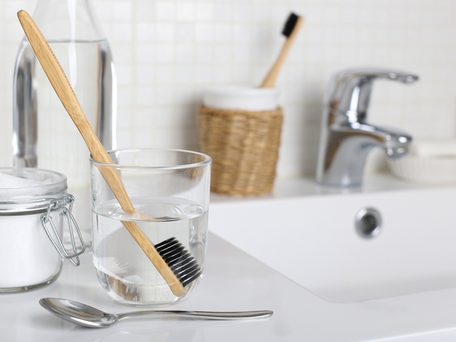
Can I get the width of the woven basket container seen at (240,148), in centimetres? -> 8.7
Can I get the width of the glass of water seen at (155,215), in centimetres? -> 7.0
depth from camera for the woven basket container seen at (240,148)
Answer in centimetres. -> 85.3
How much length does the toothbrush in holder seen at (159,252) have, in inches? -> 7.4
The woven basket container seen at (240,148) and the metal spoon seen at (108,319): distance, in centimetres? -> 39.8
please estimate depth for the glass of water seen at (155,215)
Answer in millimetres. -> 513
